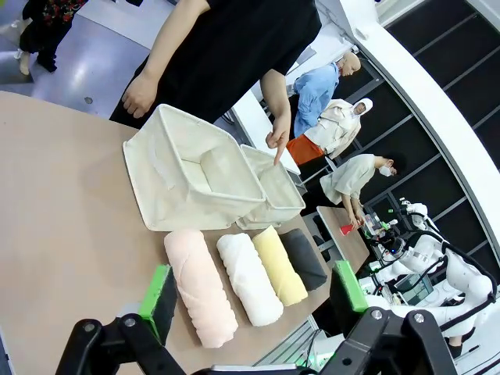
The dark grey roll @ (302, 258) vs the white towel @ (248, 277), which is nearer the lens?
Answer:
the white towel
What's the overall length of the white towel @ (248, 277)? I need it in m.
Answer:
around 0.213 meters
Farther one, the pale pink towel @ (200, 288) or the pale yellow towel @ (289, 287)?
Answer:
the pale yellow towel
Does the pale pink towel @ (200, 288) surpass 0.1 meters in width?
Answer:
no
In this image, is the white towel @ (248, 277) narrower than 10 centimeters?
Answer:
yes
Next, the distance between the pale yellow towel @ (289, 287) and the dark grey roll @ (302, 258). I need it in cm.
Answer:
around 19.3 centimeters
